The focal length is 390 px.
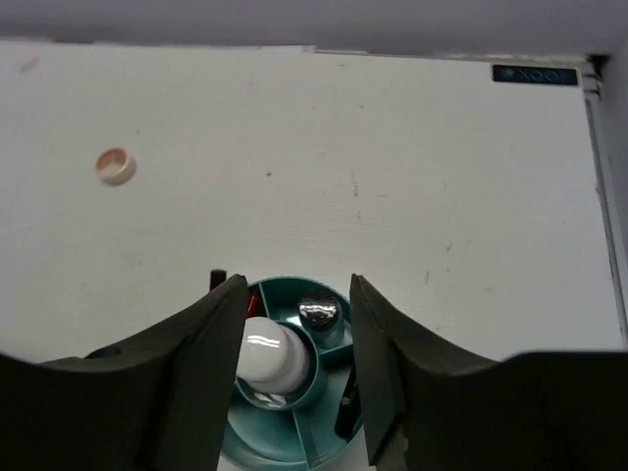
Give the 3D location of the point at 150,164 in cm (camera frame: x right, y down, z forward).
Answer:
(-21.9, -10.3, 51.1)

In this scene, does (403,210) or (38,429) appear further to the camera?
(403,210)

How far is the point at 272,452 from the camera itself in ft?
1.070

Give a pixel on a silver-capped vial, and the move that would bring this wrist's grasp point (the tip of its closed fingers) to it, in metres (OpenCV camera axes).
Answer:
(319, 312), offset (0.010, 0.036, 0.136)

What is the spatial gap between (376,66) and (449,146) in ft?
0.553

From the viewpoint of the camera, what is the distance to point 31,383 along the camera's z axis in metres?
0.041

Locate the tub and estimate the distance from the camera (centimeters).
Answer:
(261,438), 33.3 centimeters

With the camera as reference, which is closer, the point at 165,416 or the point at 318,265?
the point at 165,416

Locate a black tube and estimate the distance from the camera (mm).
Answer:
(346, 413), 298 mm

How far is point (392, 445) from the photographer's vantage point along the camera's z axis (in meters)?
0.075

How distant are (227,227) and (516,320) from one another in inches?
13.05

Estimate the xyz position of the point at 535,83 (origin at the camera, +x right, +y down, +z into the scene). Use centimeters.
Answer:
(29.5, -21.0, 50.7)

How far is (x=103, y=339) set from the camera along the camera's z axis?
41.7 cm

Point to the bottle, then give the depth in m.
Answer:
(270,358), 0.209 m

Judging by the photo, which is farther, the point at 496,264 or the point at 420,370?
the point at 496,264

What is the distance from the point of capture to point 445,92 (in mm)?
514

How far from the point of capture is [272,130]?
1.689ft

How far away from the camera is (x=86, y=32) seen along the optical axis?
0.638 meters

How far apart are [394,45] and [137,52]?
405 millimetres

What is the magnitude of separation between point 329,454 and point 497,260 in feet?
0.856

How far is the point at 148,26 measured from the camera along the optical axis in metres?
0.610
